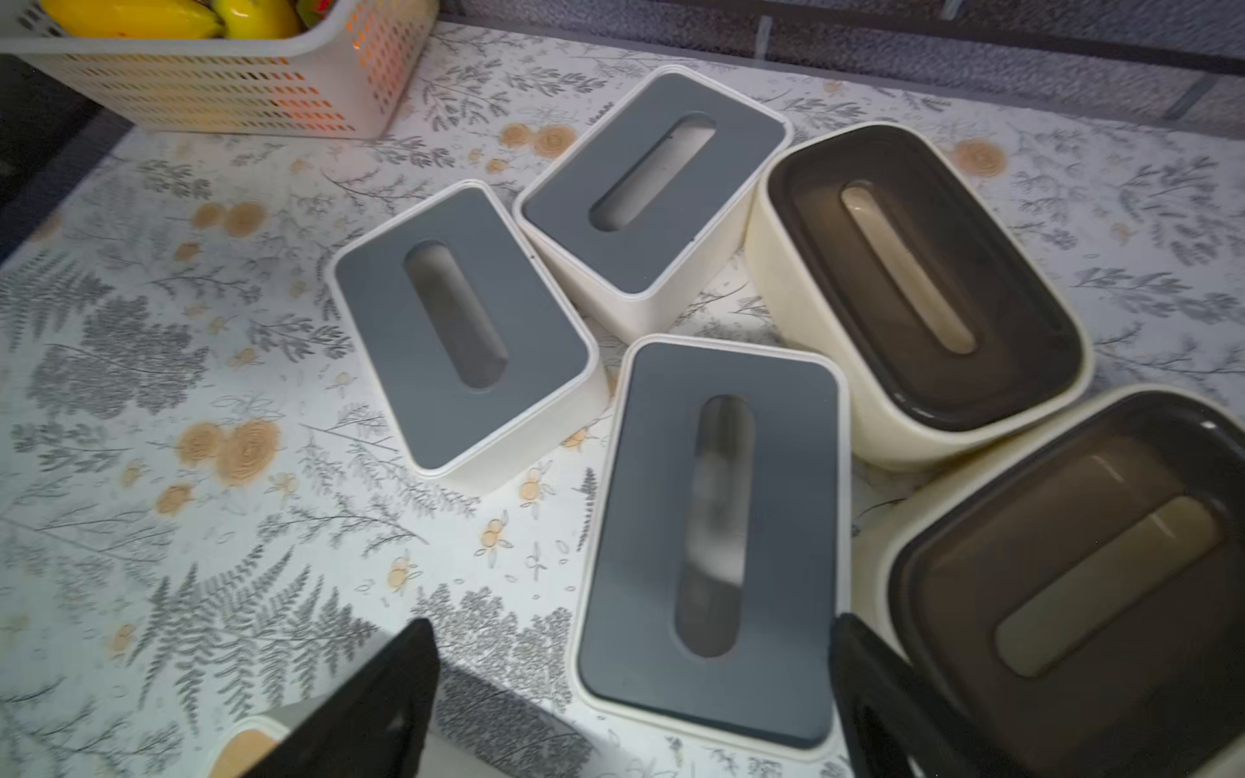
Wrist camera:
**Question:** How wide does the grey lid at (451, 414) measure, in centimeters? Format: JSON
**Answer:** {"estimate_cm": 11.4}

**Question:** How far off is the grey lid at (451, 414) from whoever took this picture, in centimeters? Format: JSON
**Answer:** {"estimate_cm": 25.0}

